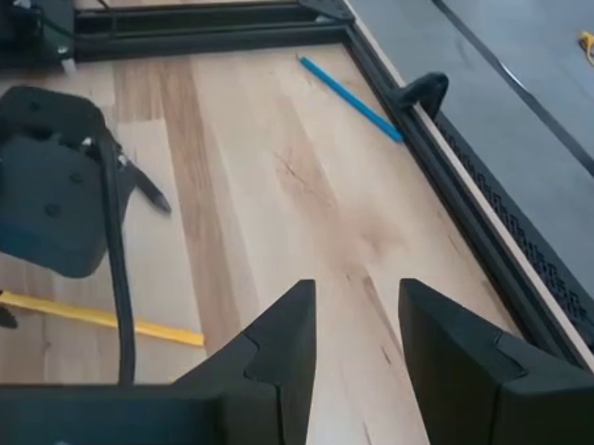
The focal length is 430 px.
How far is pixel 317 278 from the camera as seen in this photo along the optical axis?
12.96 inches

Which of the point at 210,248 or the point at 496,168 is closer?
the point at 210,248

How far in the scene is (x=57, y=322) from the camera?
292 mm

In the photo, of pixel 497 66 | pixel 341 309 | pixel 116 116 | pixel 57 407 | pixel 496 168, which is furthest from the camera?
pixel 497 66

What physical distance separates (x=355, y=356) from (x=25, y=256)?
20.6 centimetres

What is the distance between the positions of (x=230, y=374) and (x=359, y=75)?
1.571ft

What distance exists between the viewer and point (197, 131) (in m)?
0.413

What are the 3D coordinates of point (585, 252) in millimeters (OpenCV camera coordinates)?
(1039, 109, 1481)

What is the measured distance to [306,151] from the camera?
411mm

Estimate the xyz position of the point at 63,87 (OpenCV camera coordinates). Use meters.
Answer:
(-0.232, -0.135, 0.432)

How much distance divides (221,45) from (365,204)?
26.4cm

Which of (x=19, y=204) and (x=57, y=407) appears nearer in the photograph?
(x=57, y=407)

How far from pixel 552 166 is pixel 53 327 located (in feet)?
6.332

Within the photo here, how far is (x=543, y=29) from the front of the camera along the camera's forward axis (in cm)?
244.3

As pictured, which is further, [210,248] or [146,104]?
[146,104]

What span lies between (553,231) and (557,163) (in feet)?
1.307

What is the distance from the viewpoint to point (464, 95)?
1.979 meters

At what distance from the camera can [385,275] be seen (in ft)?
1.104

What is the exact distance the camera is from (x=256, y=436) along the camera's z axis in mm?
47

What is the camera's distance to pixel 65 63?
1.439 ft

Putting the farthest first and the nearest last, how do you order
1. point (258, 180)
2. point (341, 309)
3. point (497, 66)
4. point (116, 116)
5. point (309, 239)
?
1. point (497, 66)
2. point (116, 116)
3. point (258, 180)
4. point (309, 239)
5. point (341, 309)

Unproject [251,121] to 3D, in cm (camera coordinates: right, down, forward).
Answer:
(-4.5, -10.1, 42.9)

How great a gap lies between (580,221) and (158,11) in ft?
5.422
